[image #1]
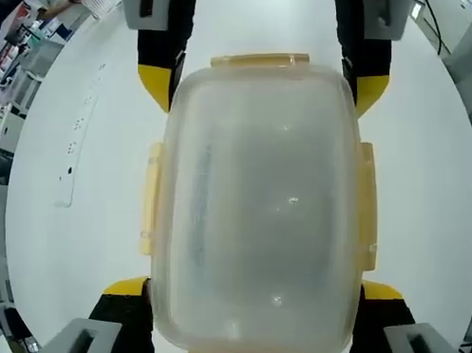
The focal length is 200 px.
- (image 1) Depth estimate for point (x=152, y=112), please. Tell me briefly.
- I'd estimate 0.212 m.
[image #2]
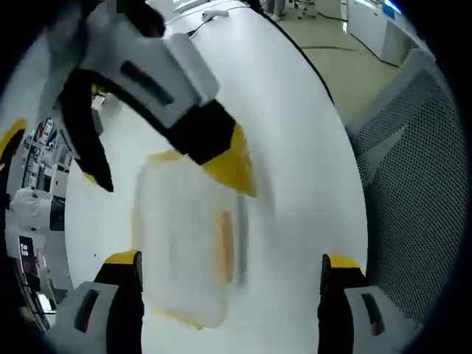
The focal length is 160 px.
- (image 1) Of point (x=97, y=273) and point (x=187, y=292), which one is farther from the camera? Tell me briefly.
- Point (x=97, y=273), it's more distant.
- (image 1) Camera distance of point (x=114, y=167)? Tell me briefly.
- It's about 0.207 m away.
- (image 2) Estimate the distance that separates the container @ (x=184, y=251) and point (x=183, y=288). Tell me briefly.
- I get 0.063 m.
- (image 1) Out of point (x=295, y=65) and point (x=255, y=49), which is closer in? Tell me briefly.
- The closer one is point (x=295, y=65).
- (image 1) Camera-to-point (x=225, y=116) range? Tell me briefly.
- That's 0.132 m.
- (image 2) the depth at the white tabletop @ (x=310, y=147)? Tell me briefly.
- Around 0.178 m.
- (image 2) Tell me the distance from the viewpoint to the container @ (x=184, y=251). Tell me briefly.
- It's roughly 0.201 m from the lens.
